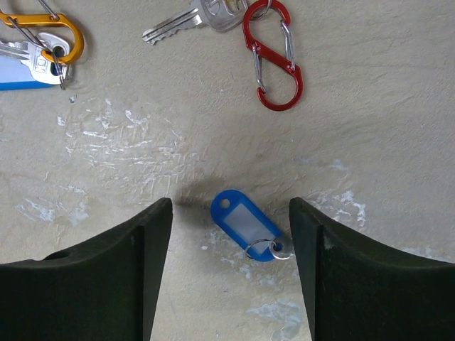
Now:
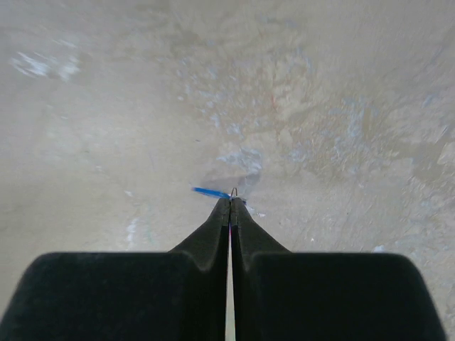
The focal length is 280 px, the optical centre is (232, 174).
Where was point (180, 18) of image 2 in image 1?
[203, 160]
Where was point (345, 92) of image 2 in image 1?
[407, 242]
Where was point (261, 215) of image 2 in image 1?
out of view
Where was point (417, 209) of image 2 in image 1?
out of view
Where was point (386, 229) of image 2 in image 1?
out of view
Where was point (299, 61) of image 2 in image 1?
[350, 208]
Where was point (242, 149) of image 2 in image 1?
[277, 302]
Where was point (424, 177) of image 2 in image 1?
out of view
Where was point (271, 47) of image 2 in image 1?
[314, 193]
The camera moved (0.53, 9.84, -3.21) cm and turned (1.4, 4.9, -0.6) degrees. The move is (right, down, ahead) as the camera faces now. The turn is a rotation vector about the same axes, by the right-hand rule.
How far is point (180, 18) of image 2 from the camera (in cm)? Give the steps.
In image 1: (203, 160)
Lens distortion: small
With the camera's turn undone = (203, 160) rotated by (-1.4, -4.9, 0.6) degrees = (179, 166)
Disparity in y = 166 − 18 = 148 px
Pixels from centre = 166 − 174 = -8 px
Depth = (focal length × move down − pixels from centre × move ahead) / disparity = (280 × 9.84 − (-8) × (-3.21)) / 148 = (2755.2 − 25.68) / 148 = 2729.52 / 148 = 18.4 cm
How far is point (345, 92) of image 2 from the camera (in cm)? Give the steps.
In image 1: (407, 242)
Lens distortion: small
With the camera's turn undone = (407, 242) rotated by (-1.4, -4.9, 0.6) degrees = (376, 248)
Disparity in y = 248 − 92 = 156 px
Pixels from centre = 248 − 174 = 74 px
Depth = (focal length × move down − pixels from centre × move ahead) / disparity = (280 × 9.84 − 74 × (-3.21)) / 156 = (2755.2 − (-237.54)) / 156 = 2992.74 / 156 = 19.2 cm
